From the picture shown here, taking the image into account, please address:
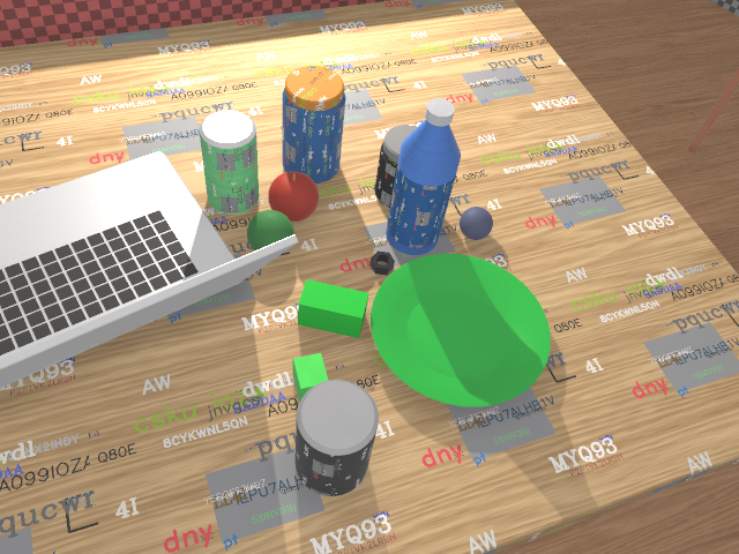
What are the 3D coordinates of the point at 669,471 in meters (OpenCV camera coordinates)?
(0.318, 0.207, 0.748)

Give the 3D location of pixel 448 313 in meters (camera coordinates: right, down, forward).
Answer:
(0.094, 0.043, 0.839)

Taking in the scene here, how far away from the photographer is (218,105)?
3.369 ft

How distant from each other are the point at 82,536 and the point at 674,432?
2.032 feet

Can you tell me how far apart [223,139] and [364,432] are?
387 millimetres

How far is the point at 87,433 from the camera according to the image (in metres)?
0.711

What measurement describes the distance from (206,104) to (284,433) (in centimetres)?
53.0

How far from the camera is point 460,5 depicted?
49.18 inches

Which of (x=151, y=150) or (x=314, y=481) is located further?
(x=151, y=150)

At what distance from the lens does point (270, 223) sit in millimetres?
828

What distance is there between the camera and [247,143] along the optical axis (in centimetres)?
81.7

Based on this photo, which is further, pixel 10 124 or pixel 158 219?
pixel 10 124

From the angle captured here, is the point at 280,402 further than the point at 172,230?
No

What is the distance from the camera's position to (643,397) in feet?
2.624

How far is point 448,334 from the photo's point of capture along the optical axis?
2.693ft

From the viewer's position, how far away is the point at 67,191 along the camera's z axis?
88.5 cm

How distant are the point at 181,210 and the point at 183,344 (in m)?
0.190
